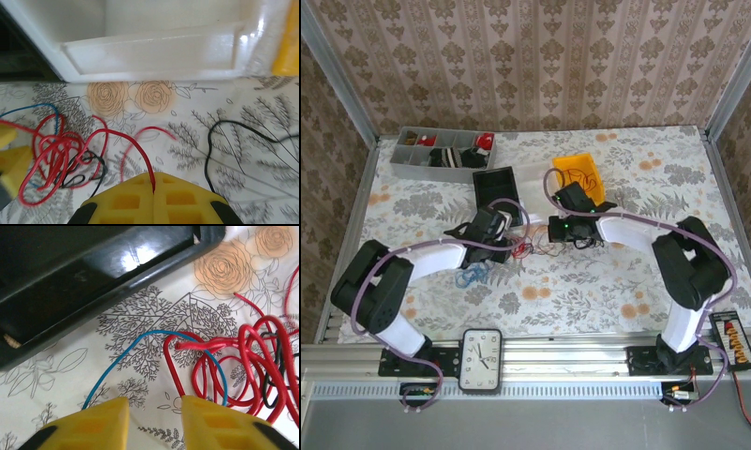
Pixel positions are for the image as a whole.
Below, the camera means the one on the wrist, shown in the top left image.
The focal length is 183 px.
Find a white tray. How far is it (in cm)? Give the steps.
Location: (154, 46)
Endpoints: (33, 41), (280, 41)
Apparent size = 280 - 33 = 247 px
True size ≈ 12.0 cm
Depth = focal length · true size / apparent size = 183 · 12.0 / 247 = 8.9 cm
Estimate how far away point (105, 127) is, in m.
0.152
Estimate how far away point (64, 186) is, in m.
0.171
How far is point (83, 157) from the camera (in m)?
0.162
